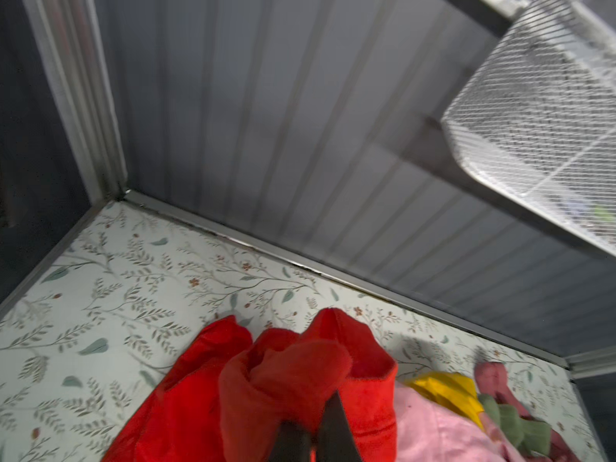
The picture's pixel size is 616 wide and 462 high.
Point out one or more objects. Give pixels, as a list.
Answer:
- red fabric (282,384)

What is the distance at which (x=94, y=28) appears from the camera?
31.7 centimetres

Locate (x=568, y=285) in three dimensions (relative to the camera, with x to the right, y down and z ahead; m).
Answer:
(0.515, 0.100, 0.503)

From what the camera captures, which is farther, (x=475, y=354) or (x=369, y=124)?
(x=475, y=354)

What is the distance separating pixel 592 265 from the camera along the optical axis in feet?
1.496

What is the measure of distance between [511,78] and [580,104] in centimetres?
7.0

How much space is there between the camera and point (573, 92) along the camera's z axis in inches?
9.71

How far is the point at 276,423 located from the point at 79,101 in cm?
46.6

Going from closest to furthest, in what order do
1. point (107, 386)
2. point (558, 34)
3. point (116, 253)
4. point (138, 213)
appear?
point (558, 34)
point (107, 386)
point (116, 253)
point (138, 213)

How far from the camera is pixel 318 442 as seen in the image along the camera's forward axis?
0.217 ft

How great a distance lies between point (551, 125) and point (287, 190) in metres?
0.345

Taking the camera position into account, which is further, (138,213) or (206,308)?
(138,213)

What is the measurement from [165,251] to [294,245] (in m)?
0.243

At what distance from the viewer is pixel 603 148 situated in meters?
0.253

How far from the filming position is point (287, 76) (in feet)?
1.050

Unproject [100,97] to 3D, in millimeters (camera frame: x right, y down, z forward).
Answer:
(-294, -176, 371)

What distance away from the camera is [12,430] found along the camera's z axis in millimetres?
283

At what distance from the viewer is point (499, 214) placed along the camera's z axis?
41.3cm
